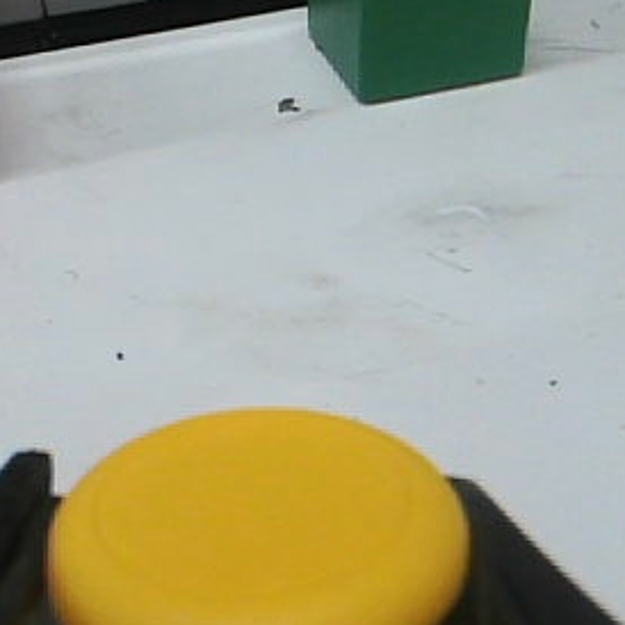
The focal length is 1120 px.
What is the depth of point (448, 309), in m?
0.238
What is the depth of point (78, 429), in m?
0.215
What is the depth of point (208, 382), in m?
0.223
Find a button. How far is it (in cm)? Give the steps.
Location: (249, 557)
Edges: (49, 559), (466, 559)
Apparent size = 466 - 49 = 417 px
True size: about 3.6 cm
Distance from the camera = focal length * true size / apparent size = 1120 * 3.6 / 417 = 9.7 cm
